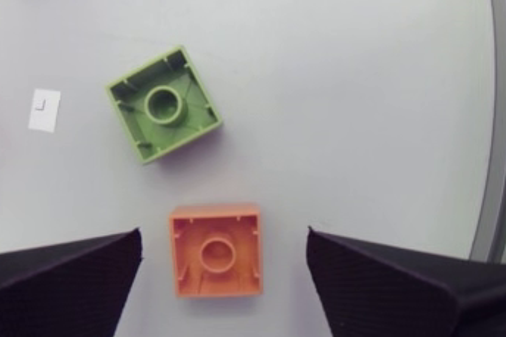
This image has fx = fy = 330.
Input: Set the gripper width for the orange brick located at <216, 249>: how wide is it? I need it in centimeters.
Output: ~3.0 centimeters
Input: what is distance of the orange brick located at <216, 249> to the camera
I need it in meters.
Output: ~0.115 meters
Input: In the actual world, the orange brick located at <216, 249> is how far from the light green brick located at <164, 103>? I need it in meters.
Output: ~0.056 meters
